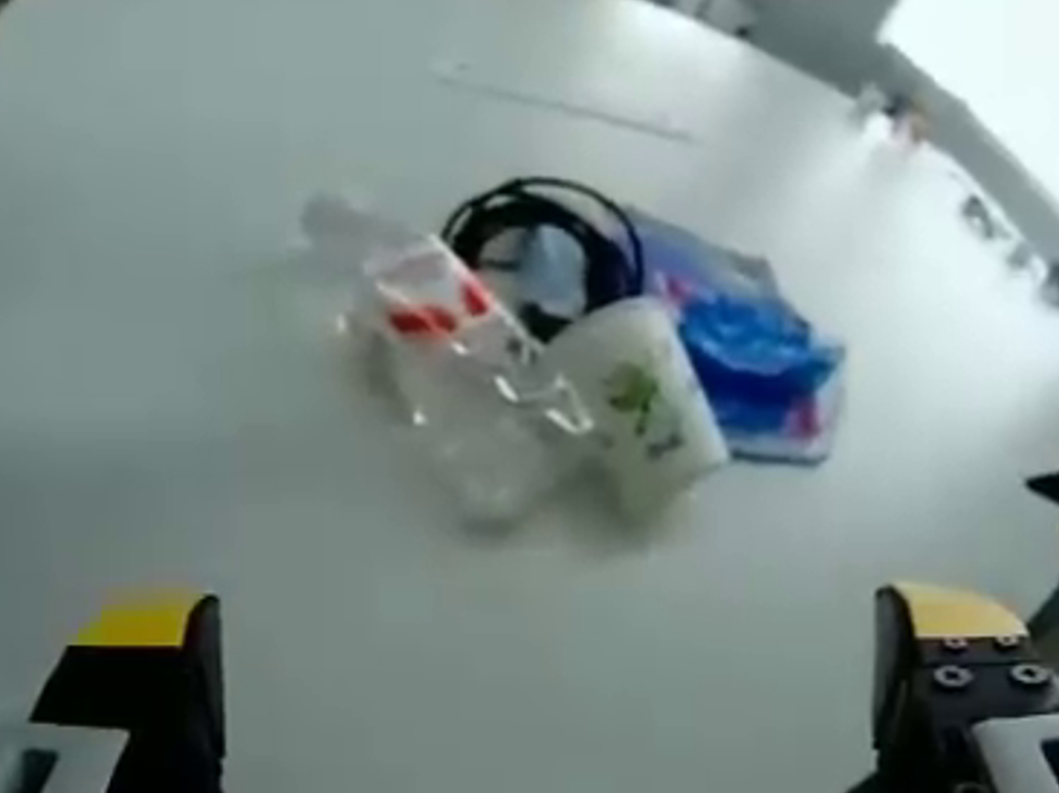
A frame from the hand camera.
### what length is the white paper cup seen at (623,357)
It's 8.1 cm long.

